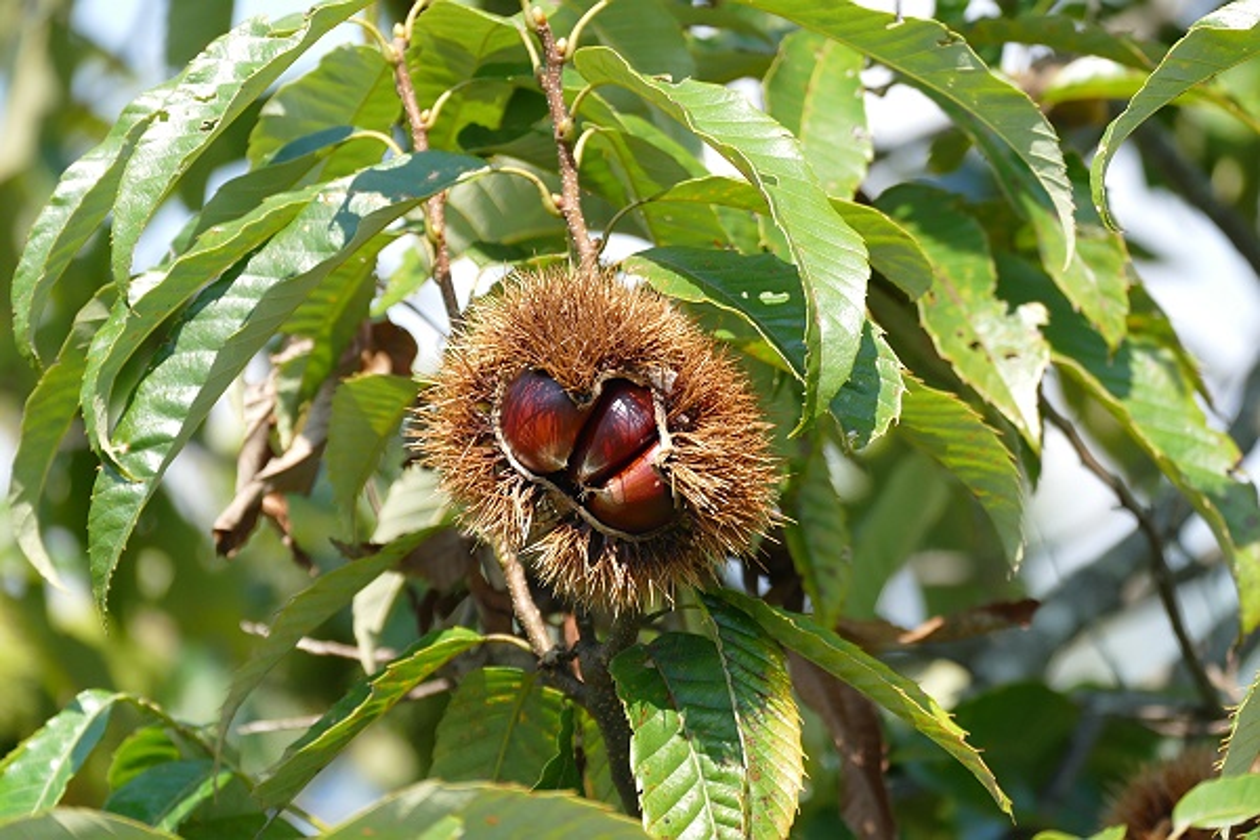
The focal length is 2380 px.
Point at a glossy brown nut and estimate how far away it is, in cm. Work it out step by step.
Location: (614, 433)
Opposite edges: (580, 484), (643, 387)
Size in pixels = √((643 - 580)² + (484 - 387)²) = 116 px
Physical size ≈ 2.7 cm
Distance from the camera = focal length × physical size / size in pixels = 2380 × 2.7 / 116 = 55.4 cm
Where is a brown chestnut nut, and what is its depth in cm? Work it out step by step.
Location: (540, 423)
Opposite edges: (528, 370), (553, 471)
Size in pixels = √((553 - 528)² + (471 - 370)²) = 104 px
Physical size ≈ 2.5 cm
Distance from the camera = focal length × physical size / size in pixels = 2380 × 2.5 / 104 = 57.2 cm
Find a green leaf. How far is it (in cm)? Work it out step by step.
Location: (244, 332)
Opposite edges: (89, 551), (429, 152)
Size in pixels = √((429 - 89)² + (551 - 152)²) = 524 px
Physical size ≈ 13.3 cm
Distance from the camera = focal length × physical size / size in pixels = 2380 × 13.3 / 524 = 60.4 cm
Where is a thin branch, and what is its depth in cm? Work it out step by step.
Location: (1156, 555)
Opposite edges: (1046, 400), (1223, 710)
Size in pixels = √((1223 - 1046)² + (710 - 400)²) = 357 px
Physical size ≈ 12.7 cm
Distance from the camera = focal length × physical size / size in pixels = 2380 × 12.7 / 357 = 84.7 cm
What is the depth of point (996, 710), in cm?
91.6
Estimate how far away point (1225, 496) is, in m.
0.715
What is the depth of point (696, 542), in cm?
57.0
